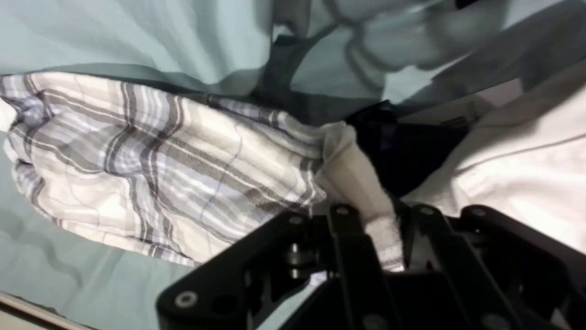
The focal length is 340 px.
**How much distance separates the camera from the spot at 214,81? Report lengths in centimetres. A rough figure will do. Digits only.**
27

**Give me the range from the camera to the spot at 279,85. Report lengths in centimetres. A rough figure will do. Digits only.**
27

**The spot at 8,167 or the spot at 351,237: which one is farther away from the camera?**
spot at 8,167

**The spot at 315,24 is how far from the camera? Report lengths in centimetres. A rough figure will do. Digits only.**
23

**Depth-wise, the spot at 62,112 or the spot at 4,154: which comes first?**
spot at 62,112

